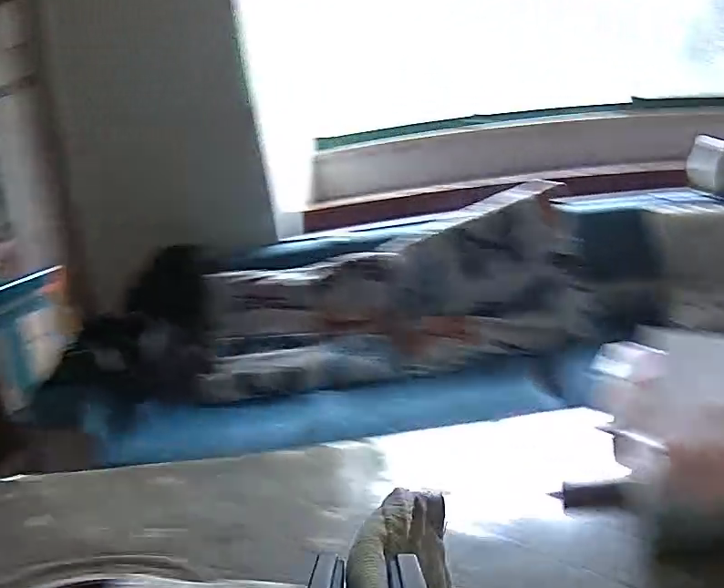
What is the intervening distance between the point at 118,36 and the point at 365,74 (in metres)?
1.082

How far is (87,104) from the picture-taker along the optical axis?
2.206 meters

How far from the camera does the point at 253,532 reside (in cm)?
53.5

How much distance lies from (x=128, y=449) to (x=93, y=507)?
1.012 meters

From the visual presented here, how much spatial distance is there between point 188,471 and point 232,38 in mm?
1793

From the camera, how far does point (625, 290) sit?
195.9cm

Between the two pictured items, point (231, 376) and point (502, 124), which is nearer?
point (231, 376)

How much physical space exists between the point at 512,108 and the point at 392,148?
55.6 centimetres

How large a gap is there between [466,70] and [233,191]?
1.189 metres

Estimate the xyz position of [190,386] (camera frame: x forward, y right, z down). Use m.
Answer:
(1.912, -0.500, 0.259)

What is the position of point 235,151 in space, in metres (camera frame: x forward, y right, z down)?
(2.199, -0.415, -0.481)

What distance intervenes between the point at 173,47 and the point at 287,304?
38.65 inches

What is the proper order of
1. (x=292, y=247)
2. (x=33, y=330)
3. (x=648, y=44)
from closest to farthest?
(x=292, y=247) < (x=648, y=44) < (x=33, y=330)

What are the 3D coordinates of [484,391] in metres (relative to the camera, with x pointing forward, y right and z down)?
(1.618, 0.299, 0.234)

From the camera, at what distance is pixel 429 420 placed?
1504mm

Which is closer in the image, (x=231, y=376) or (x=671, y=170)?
(x=231, y=376)

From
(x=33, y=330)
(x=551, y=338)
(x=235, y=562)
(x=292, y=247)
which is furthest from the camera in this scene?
(x=33, y=330)

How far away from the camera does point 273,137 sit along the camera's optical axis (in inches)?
89.55

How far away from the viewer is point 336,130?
113.37 inches

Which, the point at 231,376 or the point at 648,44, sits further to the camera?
the point at 648,44

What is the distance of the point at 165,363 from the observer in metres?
1.753

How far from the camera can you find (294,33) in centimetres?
280.3

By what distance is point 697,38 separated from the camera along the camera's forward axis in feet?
8.491
